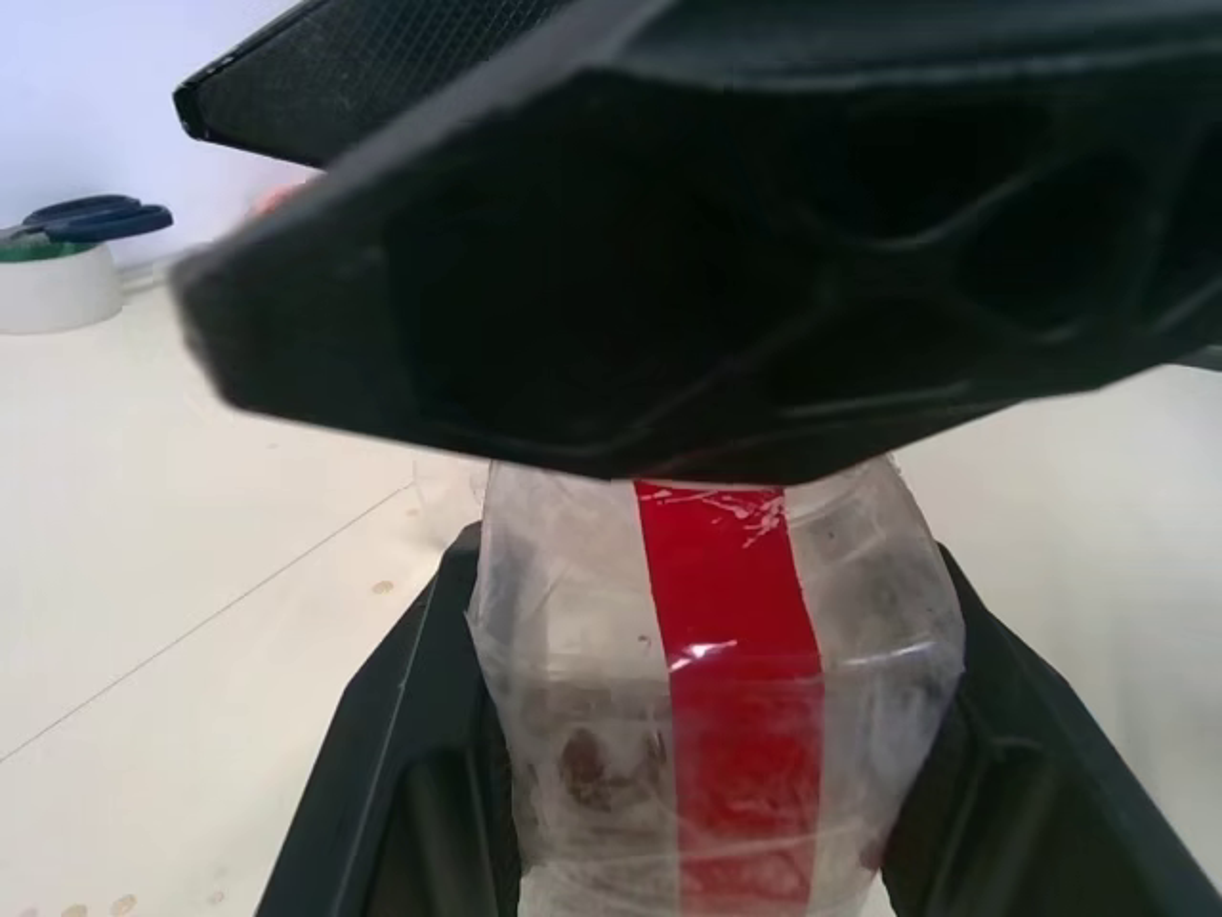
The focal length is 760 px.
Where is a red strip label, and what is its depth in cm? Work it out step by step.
Location: (739, 644)
Edges: (672, 705), (822, 688)
Size in the image = √((822 - 672)² + (705 - 688)²) = 151 px
Actual size ≈ 1.1 cm
Depth = focal length × actual size / size in the image = 760 × 1.1 / 151 = 5.5 cm
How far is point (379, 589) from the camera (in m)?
0.289
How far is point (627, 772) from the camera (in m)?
0.061
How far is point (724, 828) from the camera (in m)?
0.063
